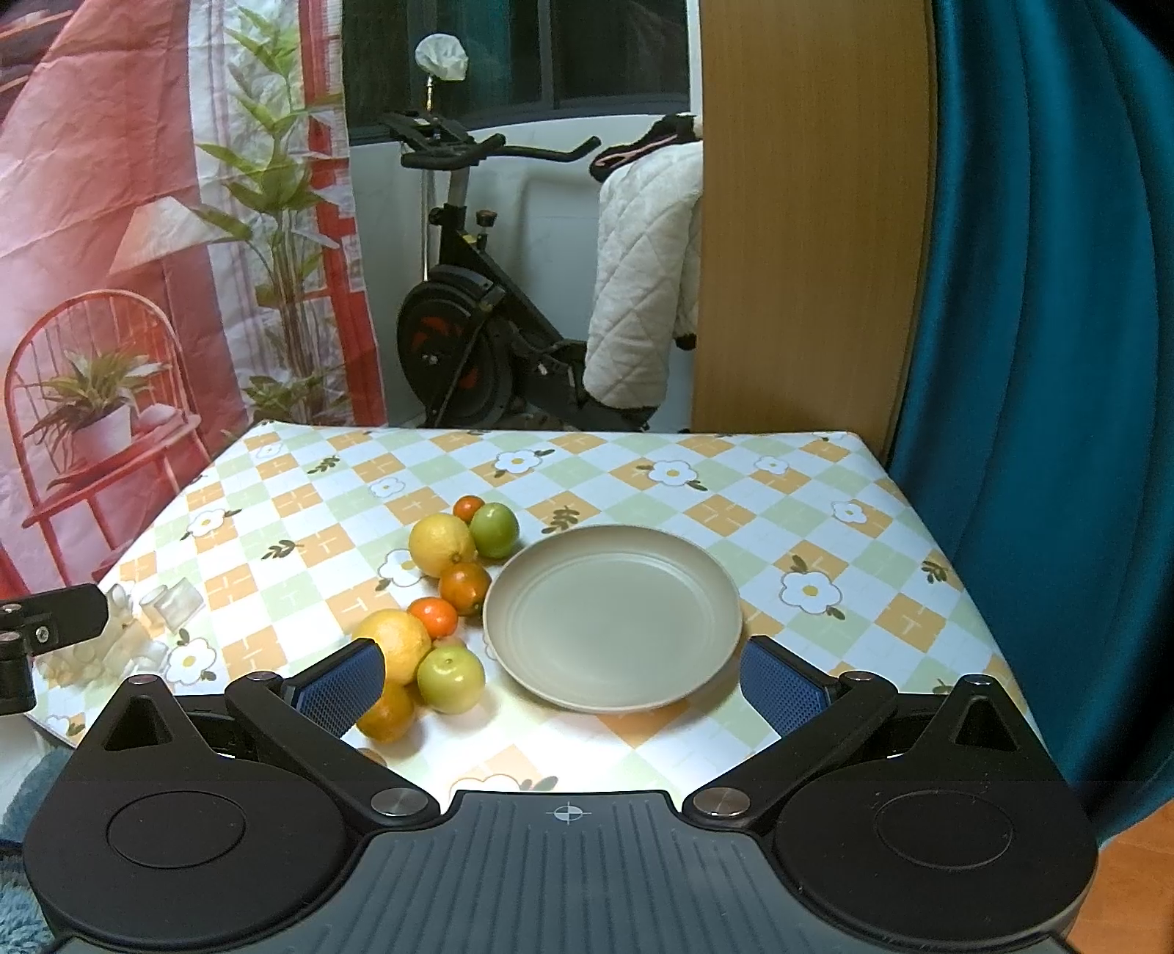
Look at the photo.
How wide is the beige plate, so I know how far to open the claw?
195 mm
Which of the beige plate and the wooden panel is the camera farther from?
The wooden panel
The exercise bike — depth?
1383 mm
